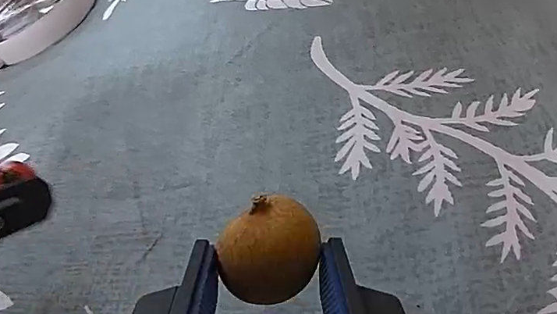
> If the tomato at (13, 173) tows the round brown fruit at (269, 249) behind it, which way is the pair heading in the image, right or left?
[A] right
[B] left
[B] left
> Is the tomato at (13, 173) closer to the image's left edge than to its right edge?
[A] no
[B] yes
[B] yes
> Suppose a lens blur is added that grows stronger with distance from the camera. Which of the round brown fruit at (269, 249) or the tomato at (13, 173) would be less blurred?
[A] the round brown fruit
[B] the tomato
[A] the round brown fruit
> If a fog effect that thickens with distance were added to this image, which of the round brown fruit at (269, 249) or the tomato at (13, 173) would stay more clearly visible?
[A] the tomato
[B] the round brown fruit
[B] the round brown fruit
